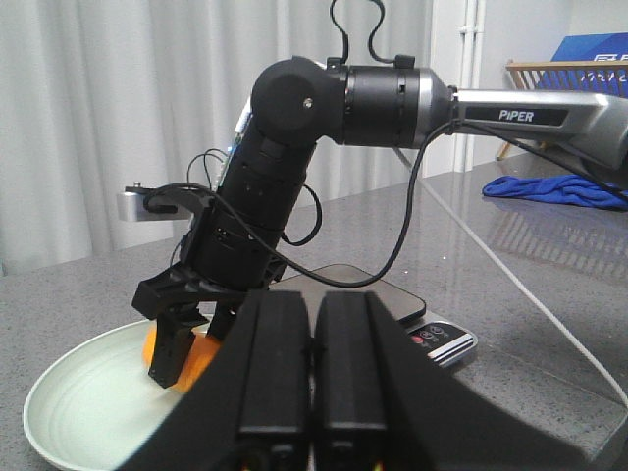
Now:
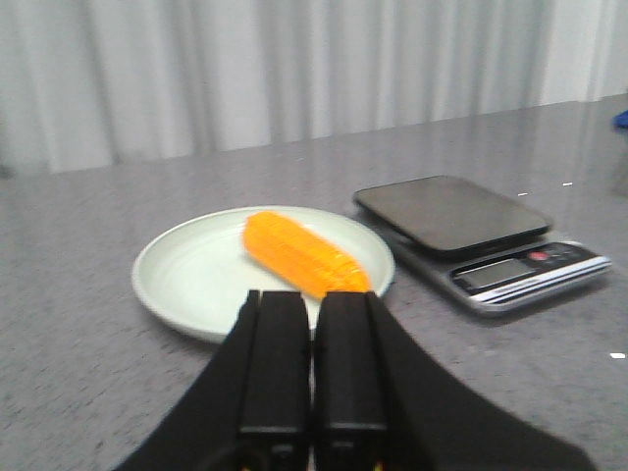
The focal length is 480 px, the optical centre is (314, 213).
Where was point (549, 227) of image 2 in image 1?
[426, 308]
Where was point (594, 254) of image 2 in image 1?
[461, 332]
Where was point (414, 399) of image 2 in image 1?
on the gripper
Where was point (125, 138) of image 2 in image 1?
[14, 249]
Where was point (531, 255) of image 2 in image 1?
[412, 339]
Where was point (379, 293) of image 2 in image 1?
hidden
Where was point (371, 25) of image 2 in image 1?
hidden
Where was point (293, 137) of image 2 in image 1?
hidden
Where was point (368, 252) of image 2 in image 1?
hidden
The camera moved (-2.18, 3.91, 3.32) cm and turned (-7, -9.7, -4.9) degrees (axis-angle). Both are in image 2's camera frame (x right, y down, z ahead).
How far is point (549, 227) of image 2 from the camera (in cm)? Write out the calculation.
Match in image 1: (426, 308)
Lens distortion: small
Corrected for the turn = (426, 308) rotated by (7, 9.7, 4.9) degrees = (507, 265)
Disparity in x = 507 - 549 = -42 px
Pixels from centre = 507 - 314 = 193 px
Depth = (focal length × move right - pixels from centre × move ahead) / disparity = (480 × (-2.18) - 193 × 3.32) / (-42) = (-1046.4 - 640.76) / (-42) = -1687.16 / (-42) = 40.2 cm
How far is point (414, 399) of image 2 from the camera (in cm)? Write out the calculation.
Match in image 1: it moves with the camera, so can't triangulate
Estimated depth ≈ 7.2 cm
